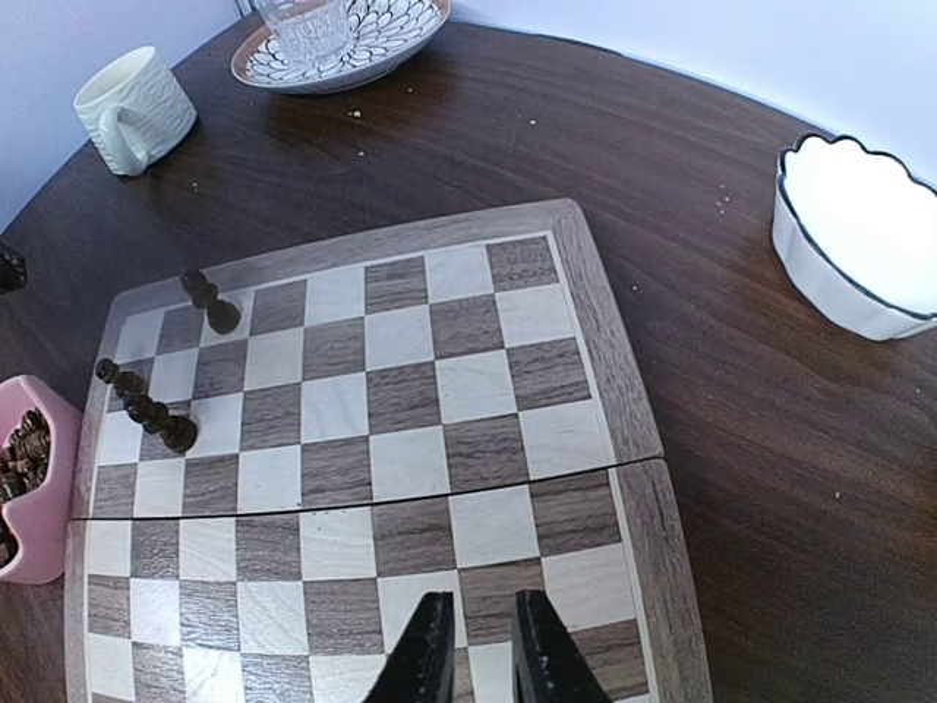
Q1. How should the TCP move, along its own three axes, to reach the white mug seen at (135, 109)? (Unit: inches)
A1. In the end effector's own frame, reaching the white mug seen at (135, 109) takes a move of 11.4 inches left, 5.7 inches up and 12.1 inches forward.

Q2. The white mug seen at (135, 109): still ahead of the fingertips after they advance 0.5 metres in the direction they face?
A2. no

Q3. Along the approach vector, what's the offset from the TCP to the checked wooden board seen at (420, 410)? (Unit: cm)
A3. Along the tool axis, the checked wooden board seen at (420, 410) sits beyond the tool tip by 11.2 centimetres.

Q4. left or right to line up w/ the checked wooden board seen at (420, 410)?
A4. With respect to the fingers, the checked wooden board seen at (420, 410) is located on the left.

